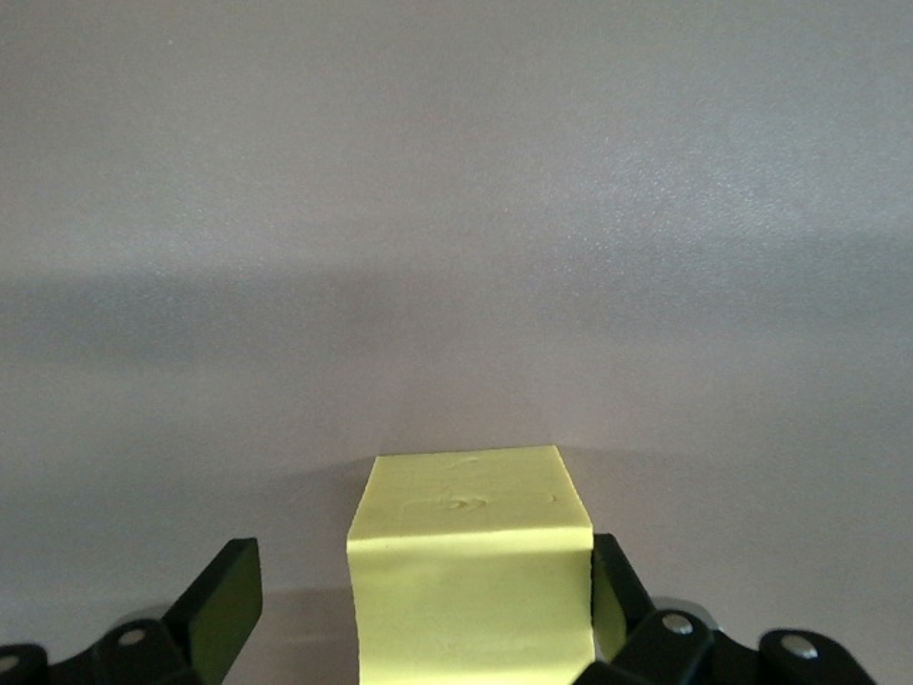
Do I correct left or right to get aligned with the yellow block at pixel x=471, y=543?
Confirmed: right.
